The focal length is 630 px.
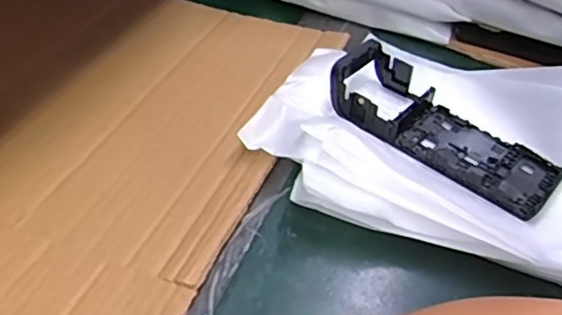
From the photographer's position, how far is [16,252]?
454 mm

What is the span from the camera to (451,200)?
1.622 ft

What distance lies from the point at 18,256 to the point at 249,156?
0.19 meters

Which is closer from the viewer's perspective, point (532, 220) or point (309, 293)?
point (309, 293)

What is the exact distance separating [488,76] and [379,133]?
0.13 m

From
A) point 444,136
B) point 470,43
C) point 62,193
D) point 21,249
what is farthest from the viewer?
point 470,43

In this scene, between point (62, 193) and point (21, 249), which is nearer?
point (21, 249)

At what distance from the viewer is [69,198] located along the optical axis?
0.51 metres

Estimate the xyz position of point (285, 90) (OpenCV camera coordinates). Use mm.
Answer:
(5, -65, 606)

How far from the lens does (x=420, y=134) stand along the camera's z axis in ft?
1.89

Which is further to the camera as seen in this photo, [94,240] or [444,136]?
[444,136]

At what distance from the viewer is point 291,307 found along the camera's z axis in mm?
449

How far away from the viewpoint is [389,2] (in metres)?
0.74

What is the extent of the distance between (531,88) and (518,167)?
0.264 feet

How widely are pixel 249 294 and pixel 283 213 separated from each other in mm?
83

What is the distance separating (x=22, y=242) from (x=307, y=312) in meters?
0.21

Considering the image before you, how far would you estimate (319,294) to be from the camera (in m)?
0.46

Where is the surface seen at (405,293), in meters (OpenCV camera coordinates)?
(0.093, 0.102, 0.474)

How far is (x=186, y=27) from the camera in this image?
0.74 m

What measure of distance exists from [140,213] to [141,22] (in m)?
0.32

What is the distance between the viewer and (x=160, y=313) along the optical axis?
0.42 m

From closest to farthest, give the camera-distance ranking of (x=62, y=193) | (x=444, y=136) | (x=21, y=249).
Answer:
1. (x=21, y=249)
2. (x=62, y=193)
3. (x=444, y=136)

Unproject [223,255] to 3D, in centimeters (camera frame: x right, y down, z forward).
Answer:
(-4.3, 7.4, 47.9)
